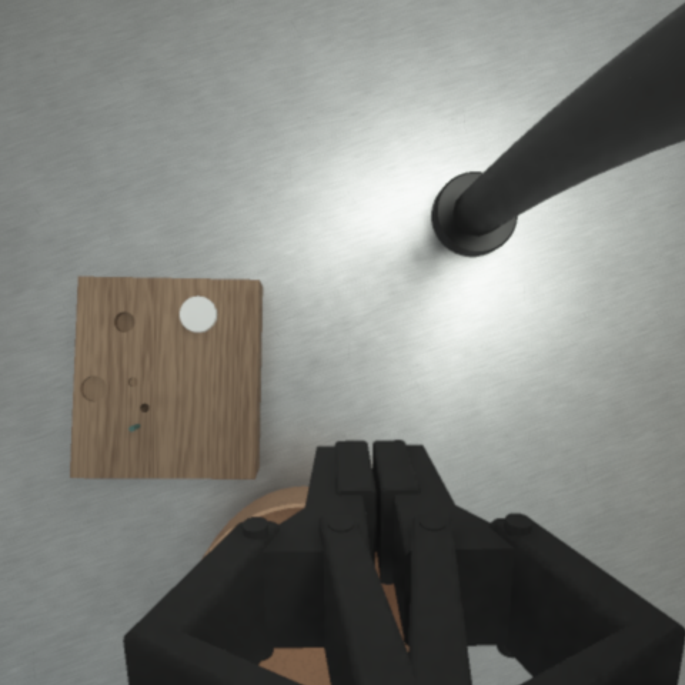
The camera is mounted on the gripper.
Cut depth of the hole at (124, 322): 0.010 meters
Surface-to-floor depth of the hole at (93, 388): 0.006 meters
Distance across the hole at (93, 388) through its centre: 0.024 meters
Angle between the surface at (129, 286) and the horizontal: 0°
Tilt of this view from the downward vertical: 4°
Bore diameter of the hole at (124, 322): 0.020 meters
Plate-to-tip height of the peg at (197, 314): 0.010 meters
